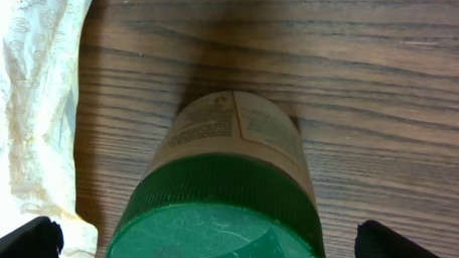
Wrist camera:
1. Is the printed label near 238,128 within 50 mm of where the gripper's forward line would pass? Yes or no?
yes
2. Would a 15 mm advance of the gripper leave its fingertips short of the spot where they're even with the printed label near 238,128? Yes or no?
yes
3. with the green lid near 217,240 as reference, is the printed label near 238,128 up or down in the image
up
